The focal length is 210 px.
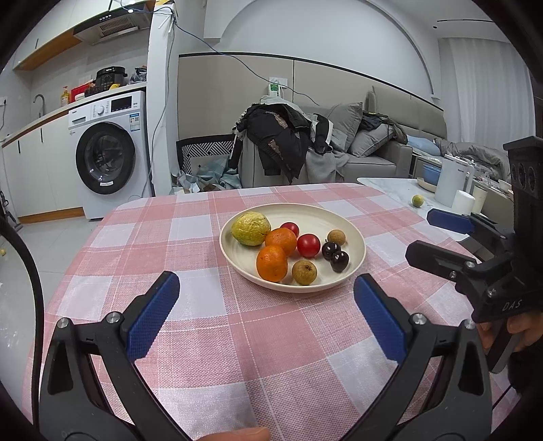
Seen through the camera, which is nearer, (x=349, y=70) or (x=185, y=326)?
(x=185, y=326)

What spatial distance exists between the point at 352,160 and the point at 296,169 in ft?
2.110

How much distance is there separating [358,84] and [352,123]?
99.1 cm

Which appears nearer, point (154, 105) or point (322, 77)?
point (154, 105)

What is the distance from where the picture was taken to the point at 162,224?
0.414 metres

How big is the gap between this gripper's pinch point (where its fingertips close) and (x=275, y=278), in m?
0.137

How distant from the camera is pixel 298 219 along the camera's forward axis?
421 mm

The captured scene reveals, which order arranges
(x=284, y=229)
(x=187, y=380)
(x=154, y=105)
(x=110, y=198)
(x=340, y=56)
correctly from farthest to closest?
(x=340, y=56)
(x=110, y=198)
(x=154, y=105)
(x=284, y=229)
(x=187, y=380)

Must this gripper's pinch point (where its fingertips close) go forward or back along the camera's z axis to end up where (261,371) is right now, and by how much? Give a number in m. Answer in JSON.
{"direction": "forward", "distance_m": 0.031}

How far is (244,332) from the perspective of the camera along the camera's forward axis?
0.206 m

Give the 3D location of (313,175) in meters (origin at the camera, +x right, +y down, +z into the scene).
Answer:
(0.320, -0.262, 1.381)

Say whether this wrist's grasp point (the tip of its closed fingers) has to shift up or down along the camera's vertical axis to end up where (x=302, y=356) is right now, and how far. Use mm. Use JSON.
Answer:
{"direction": "down", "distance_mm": 114}

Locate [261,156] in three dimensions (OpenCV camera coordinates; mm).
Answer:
(-26, -332, 1174)

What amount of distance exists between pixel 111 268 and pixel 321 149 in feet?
4.594

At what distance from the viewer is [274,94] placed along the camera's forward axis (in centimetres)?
210.8

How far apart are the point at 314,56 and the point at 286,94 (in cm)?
65.8

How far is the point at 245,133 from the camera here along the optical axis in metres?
1.314

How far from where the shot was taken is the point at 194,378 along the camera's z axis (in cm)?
14.7

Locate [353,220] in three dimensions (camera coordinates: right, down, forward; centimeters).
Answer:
(19.7, 1.6, 44.5)

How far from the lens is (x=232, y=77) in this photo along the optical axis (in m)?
1.938

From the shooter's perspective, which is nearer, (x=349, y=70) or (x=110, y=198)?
(x=110, y=198)

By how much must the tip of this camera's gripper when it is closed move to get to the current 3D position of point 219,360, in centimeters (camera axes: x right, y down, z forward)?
(-4.8, 11.5, 4.0)

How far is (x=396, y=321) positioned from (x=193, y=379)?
0.188m

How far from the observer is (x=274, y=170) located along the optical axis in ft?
3.967

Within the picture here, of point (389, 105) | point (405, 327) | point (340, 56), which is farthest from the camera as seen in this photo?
point (389, 105)

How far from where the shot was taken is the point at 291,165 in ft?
3.981

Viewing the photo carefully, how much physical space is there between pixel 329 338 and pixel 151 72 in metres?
1.807
